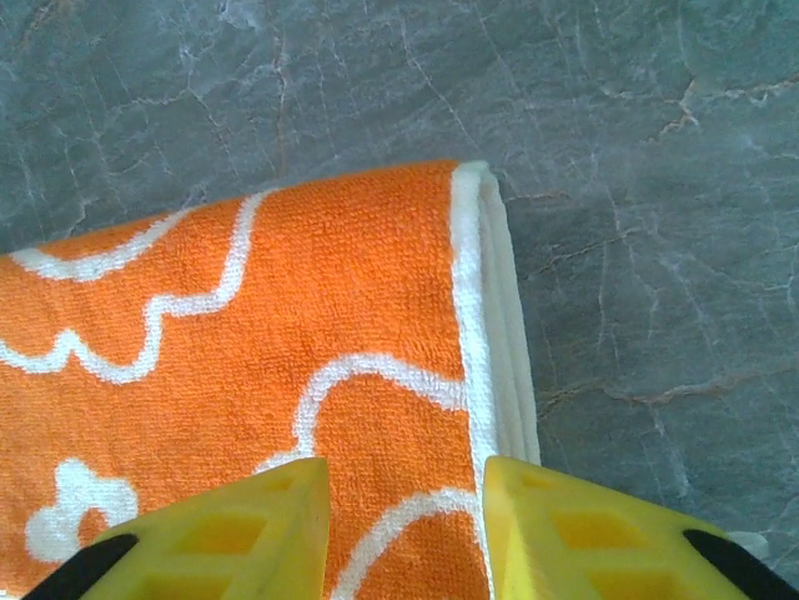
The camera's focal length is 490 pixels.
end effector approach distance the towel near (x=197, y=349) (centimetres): 4.7
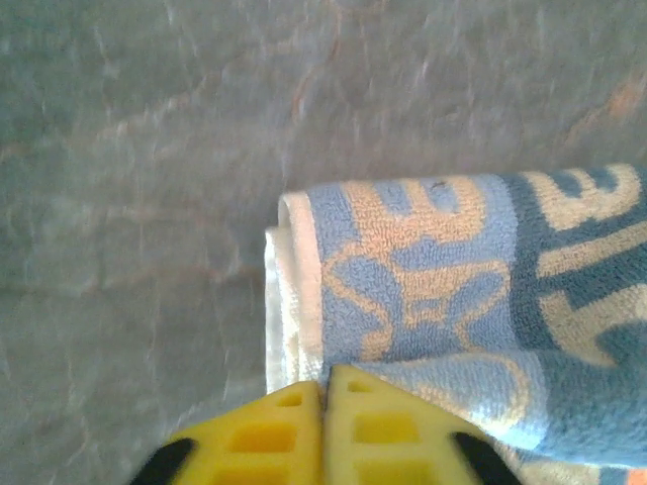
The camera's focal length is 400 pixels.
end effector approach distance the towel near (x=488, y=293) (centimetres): 3.4
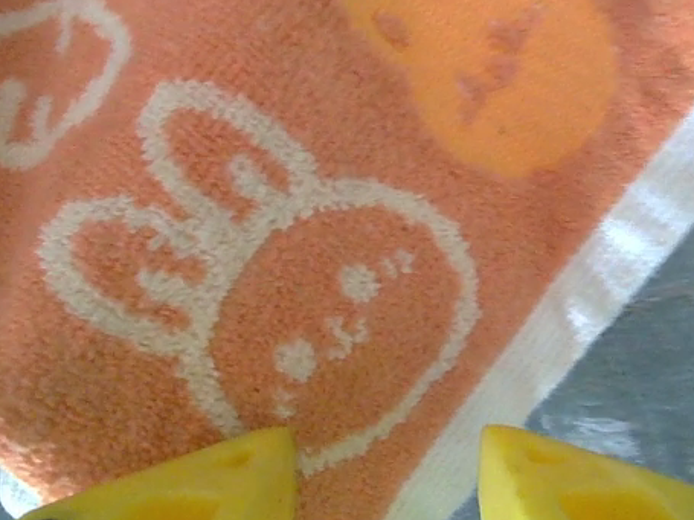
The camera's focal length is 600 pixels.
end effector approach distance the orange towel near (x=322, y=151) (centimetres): 3.4
